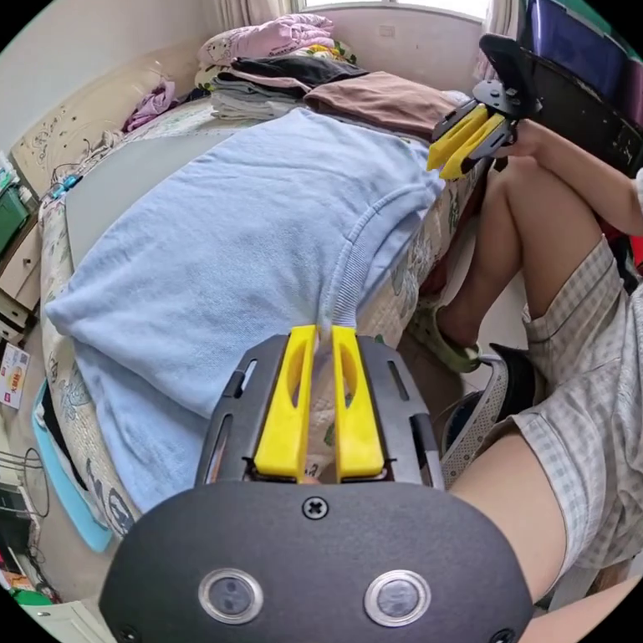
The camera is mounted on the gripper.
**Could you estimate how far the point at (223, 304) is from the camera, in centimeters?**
The depth is 18.8 cm.

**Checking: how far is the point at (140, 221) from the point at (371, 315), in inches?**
Estimated: 12.7 in.

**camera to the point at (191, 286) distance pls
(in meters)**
0.197 m, roughly.

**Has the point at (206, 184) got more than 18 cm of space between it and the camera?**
Yes.

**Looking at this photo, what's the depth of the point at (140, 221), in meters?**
About 0.241 m from the camera.

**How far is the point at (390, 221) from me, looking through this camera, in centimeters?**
Depth: 25.7 cm.

